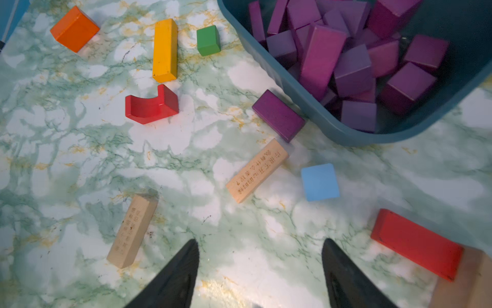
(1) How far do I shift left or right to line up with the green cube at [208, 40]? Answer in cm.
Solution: 6.8 centimeters to the left
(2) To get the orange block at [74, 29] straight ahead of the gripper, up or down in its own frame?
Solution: up
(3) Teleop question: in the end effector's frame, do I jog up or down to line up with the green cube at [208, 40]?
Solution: up
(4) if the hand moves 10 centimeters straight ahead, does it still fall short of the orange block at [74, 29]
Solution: yes
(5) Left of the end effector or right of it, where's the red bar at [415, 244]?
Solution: right
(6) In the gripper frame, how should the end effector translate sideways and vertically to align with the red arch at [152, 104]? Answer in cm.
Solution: 14.2 centimeters to the left; 3.7 centimeters up
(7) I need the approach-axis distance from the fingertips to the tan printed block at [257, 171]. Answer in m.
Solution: 0.099 meters
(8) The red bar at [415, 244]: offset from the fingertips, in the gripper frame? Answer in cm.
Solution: 14.0 centimeters to the right; 4.9 centimeters down; 3.9 centimeters forward
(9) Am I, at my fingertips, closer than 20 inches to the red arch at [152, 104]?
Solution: yes
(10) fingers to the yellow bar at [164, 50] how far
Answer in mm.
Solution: 271 millimeters
